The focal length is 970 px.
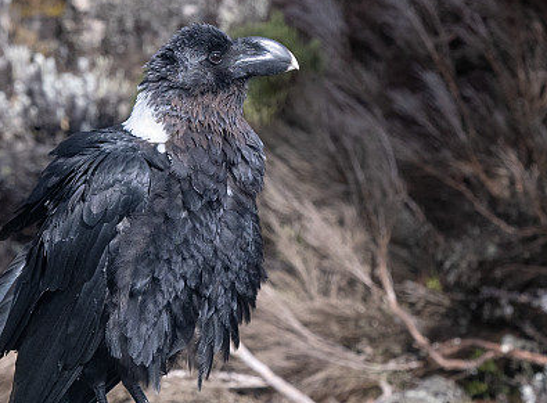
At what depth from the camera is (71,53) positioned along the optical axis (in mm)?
7916

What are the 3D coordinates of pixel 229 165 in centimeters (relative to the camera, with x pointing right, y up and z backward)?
(-10, 8, -216)

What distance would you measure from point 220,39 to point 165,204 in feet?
1.31

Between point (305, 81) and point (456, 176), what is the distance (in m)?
1.04

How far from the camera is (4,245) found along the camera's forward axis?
5362 mm

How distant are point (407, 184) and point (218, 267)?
2913mm

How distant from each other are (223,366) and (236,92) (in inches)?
78.3

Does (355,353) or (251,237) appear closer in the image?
(251,237)

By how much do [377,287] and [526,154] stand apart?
1.09m

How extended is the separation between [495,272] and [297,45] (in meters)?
2.00

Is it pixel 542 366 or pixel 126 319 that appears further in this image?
pixel 542 366

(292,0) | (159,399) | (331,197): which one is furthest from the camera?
(292,0)

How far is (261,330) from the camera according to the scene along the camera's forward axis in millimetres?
4136

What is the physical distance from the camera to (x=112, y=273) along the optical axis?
209cm

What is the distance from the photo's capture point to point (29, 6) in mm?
8830

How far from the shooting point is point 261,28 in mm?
5945

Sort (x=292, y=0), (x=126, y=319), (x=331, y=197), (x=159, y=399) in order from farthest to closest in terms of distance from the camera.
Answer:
(x=292, y=0) → (x=331, y=197) → (x=159, y=399) → (x=126, y=319)

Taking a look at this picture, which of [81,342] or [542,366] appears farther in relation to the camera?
[542,366]

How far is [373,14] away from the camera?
561 cm

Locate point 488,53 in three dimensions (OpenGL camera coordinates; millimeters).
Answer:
(1108, 765, -4971)

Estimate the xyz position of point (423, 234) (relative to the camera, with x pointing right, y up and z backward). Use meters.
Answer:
(0.73, -0.16, -4.72)

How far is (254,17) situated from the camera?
7.50m

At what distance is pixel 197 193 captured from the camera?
6.88 ft
